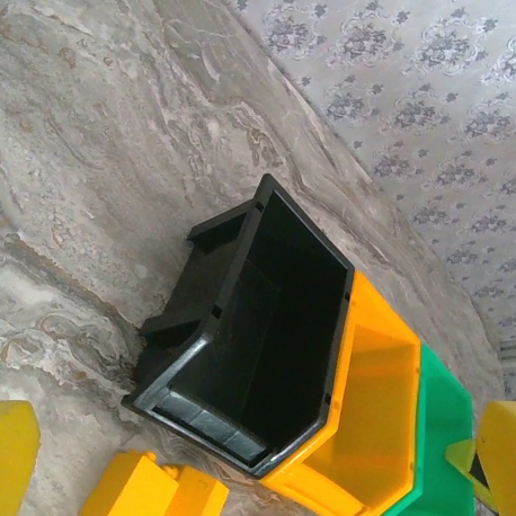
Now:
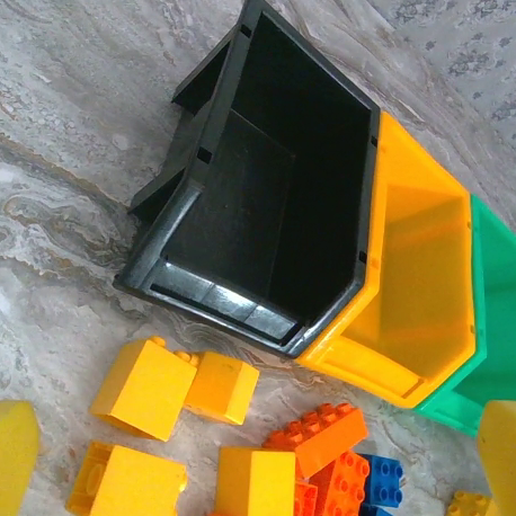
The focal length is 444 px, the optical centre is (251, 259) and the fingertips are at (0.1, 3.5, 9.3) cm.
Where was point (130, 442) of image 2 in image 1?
out of view
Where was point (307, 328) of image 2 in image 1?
[273, 454]
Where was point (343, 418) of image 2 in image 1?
out of view
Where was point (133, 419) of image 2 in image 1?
out of view
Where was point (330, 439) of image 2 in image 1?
out of view
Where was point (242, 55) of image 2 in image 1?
[255, 227]
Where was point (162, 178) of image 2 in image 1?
[176, 316]
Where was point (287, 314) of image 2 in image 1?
[259, 440]
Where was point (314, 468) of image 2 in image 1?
out of view
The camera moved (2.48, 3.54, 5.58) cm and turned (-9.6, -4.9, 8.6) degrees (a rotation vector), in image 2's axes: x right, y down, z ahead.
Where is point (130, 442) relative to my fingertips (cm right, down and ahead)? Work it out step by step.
Match in image 1: out of view, so can't triangulate
Depth by eye ≈ 22.8 cm
Right of the camera = (x − centre x) × depth ÷ focal length = (130 − 251) × 22.8 ÷ 444 = -6.2 cm
Down from the camera = (y − centre y) × depth ÷ focal length = (442 − 259) × 22.8 ÷ 444 = 9.4 cm
Offset = (right, down, depth) − fingertips = (-6.2, 9.4, 22.8) − (0.1, 3.5, 9.3) = (-6.3, 5.9, 13.5) cm
Would closing now pinch that exact spot? no
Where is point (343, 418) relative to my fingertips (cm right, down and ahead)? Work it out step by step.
Match in image 1: out of view, so can't triangulate
Depth by eye ≈ 28.2 cm
Right of the camera = (x − centre x) × depth ÷ focal length = (343 − 251) × 28.2 ÷ 444 = 5.8 cm
Down from the camera = (y − centre y) × depth ÷ focal length = (418 − 259) × 28.2 ÷ 444 = 10.1 cm
Offset = (right, down, depth) − fingertips = (5.8, 10.1, 28.2) − (0.1, 3.5, 9.3) = (5.7, 6.6, 18.9) cm
Would closing now pinch that exact spot? no
